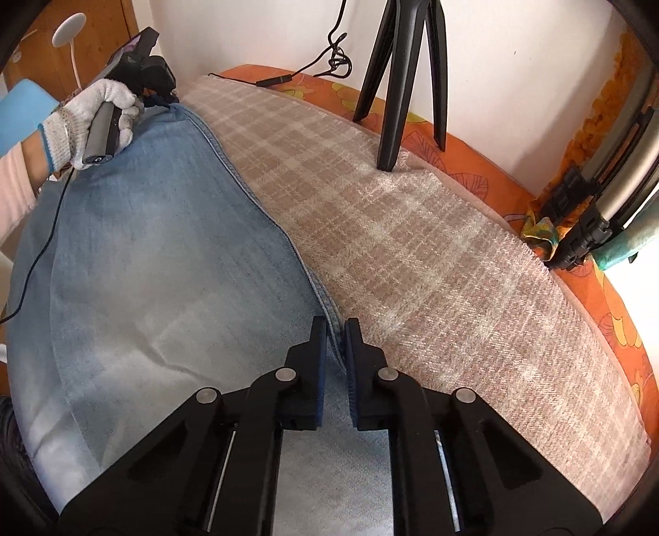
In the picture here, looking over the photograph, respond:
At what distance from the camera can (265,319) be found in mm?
129

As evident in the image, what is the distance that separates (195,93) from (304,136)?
0.252 metres

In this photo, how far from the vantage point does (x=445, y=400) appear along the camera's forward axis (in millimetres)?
67

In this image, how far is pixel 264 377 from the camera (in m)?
0.074

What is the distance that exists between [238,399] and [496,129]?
0.324 meters

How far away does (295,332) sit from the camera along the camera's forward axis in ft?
0.411

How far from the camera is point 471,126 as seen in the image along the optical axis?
233 mm

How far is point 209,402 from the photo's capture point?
0.062 meters

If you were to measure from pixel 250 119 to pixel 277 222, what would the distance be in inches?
5.75

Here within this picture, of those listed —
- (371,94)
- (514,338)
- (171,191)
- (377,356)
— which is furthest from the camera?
(371,94)

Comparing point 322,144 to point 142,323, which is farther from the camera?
point 322,144

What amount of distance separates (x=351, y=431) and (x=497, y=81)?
32.6cm

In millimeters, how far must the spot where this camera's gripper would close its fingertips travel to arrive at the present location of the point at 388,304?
33

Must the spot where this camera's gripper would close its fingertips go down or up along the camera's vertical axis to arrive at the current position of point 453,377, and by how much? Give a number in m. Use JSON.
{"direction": "down", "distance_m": 0.023}

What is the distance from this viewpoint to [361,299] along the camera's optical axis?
0.435 ft

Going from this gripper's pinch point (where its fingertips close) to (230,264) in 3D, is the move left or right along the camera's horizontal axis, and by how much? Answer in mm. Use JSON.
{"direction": "left", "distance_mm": 61}

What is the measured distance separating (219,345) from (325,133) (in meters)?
0.185

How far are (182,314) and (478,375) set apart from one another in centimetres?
16.9

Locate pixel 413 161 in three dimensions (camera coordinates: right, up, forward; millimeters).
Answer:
(67, 80, 185)

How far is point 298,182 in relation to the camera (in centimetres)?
17.4

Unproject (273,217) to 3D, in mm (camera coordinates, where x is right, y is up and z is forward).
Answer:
(-36, 29, 160)

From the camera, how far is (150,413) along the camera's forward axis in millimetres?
97

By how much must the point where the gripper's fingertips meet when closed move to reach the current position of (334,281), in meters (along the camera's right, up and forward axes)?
(0.001, 0.026, 0.009)

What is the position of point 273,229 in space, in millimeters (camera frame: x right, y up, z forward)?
(-35, 20, 156)

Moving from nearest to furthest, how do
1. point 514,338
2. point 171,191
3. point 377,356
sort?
point 377,356
point 514,338
point 171,191

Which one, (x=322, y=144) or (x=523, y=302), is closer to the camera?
(x=523, y=302)
